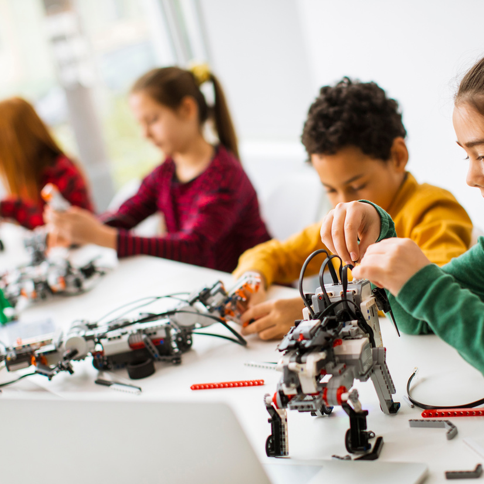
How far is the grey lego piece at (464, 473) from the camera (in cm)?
74.1
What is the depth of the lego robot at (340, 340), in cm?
81.7
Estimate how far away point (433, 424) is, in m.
0.852
